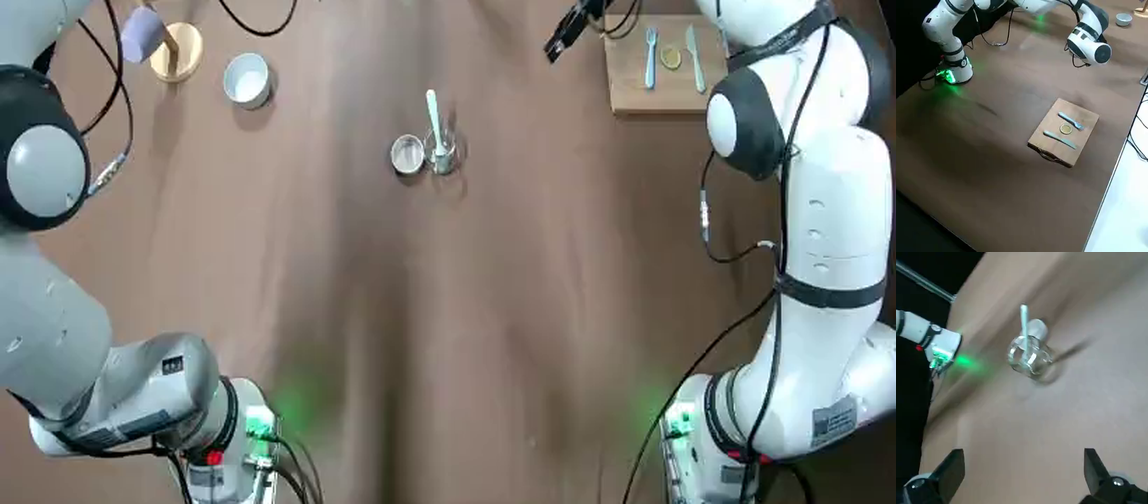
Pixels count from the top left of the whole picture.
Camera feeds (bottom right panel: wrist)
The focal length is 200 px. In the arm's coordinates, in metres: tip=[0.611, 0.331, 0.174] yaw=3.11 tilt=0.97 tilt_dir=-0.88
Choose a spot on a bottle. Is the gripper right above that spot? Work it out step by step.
Bottle: pixel (1028, 359)
Where the gripper would land: (1124, 470)
Offset right in the picture ≈ -0.123 m
Offset up in the picture ≈ 0.213 m
Picture right, in the arm's axes = (cos(yaw), sin(yaw)) = (cos(3.11), sin(3.11)) = (-1.000, 0.032)
Picture up, in the arm's axes = (-sin(yaw), cos(yaw)) = (-0.032, -1.000)
Move = offset right × picture right + offset up × picture up = -0.123 × (-1.000, 0.032) + 0.213 × (-0.032, -1.000) = (0.116, -0.217) m
New position = tip + move = (0.611, 0.331) + (0.116, -0.217) = (0.727, 0.114) m
Distance to move = √(0.116² + (-0.217)²) = 0.246 m
Lined up (within 0.02 m)? 0.246 ≥ 0.02, so no
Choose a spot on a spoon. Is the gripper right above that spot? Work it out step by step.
Spoon: pixel (1023, 320)
Where the gripper would land: (1124, 470)
Offset right in the picture ≈ -0.089 m
Offset up in the picture ≈ 0.262 m
Picture right, in the arm's axes = (cos(yaw), sin(yaw)) = (cos(3.11), sin(3.11)) = (-1.000, 0.032)
Picture up, in the arm's axes = (-sin(yaw), cos(yaw)) = (-0.032, -1.000)
Move = offset right × picture right + offset up × picture up = -0.089 × (-1.000, 0.032) + 0.262 × (-0.032, -1.000) = (0.081, -0.265) m
New position = tip + move = (0.611, 0.331) + (0.081, -0.265) = (0.692, 0.066) m
Distance to move = √(0.081² + (-0.265)²) = 0.277 m
Lined up (within 0.02 m)? 0.277 ≥ 0.02, so no
